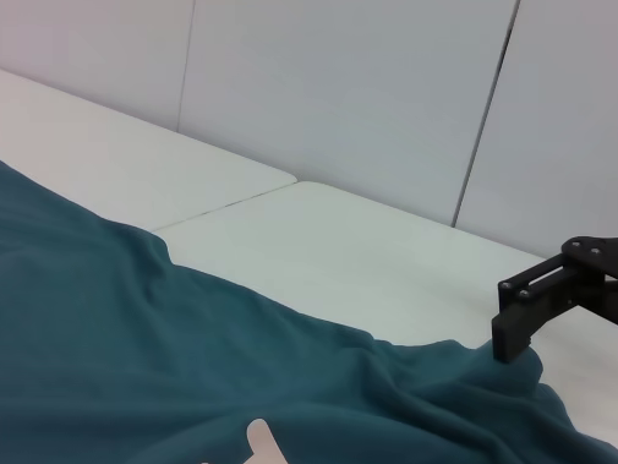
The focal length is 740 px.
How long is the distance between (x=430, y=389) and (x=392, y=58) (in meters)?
0.488

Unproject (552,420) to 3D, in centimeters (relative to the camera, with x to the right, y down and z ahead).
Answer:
(13.7, 10.7, 42.5)

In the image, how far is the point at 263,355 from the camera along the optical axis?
1.522ft

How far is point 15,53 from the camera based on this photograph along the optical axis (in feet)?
3.489

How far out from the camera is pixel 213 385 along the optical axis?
418mm

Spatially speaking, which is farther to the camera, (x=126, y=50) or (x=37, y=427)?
(x=126, y=50)

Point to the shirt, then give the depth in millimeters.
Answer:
(97, 361), 423 millimeters

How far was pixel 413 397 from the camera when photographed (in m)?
0.429

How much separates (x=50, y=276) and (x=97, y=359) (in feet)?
0.361

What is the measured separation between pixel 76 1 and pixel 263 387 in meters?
0.753

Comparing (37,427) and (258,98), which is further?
(258,98)

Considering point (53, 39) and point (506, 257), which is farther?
point (53, 39)

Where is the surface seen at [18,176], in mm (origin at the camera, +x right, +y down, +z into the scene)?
(-259, -49, 668)

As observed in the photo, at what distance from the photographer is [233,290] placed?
1.780 ft

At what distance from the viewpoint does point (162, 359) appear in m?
0.438

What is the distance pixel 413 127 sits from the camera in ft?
2.759

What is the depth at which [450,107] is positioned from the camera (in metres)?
0.818

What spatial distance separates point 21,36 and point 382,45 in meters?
0.534
